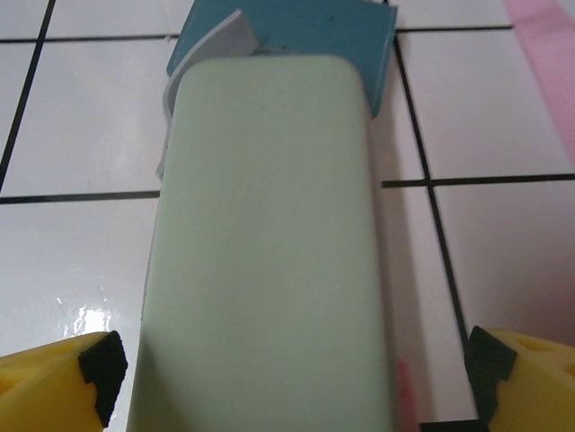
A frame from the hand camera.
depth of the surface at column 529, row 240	6.1 in
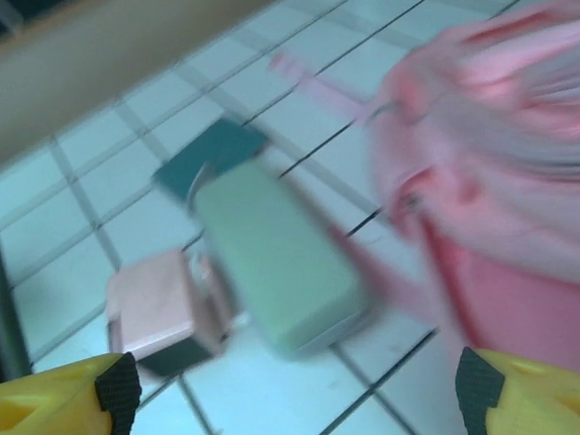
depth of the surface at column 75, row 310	13.9 in
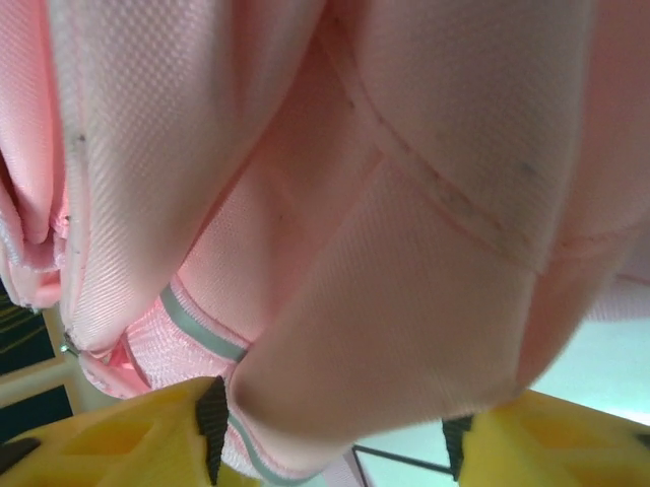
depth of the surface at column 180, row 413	2.8 in
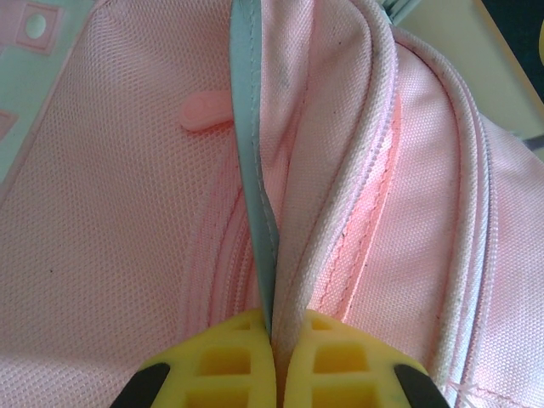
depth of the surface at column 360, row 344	2.8 in
